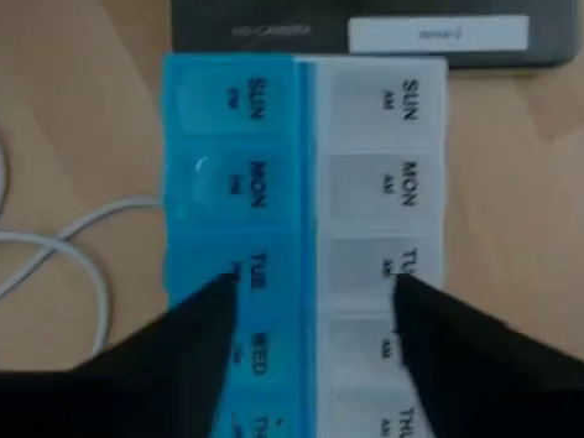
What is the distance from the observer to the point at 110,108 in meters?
0.153

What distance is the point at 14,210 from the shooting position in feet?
0.501

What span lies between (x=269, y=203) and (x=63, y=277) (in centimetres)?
9.8

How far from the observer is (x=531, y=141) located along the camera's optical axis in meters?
0.167

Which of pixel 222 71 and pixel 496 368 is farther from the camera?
pixel 222 71

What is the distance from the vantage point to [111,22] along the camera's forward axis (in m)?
0.151

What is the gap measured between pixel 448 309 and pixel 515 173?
11.0cm

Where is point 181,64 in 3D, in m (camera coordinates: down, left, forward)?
(-0.042, 0.030, 0.107)

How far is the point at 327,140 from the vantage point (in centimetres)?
13.1

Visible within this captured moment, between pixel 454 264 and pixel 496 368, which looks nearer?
pixel 496 368

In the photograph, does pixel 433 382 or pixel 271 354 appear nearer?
pixel 433 382

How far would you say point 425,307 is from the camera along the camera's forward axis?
8.7 centimetres

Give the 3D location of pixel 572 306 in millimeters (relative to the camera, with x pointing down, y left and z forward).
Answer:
(37, -118, 173)

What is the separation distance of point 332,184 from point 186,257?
0.170ft

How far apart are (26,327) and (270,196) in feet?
0.391

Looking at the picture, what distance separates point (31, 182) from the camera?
0.152 m

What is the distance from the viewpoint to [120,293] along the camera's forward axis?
15.8 cm

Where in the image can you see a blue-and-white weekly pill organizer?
[302, 231]
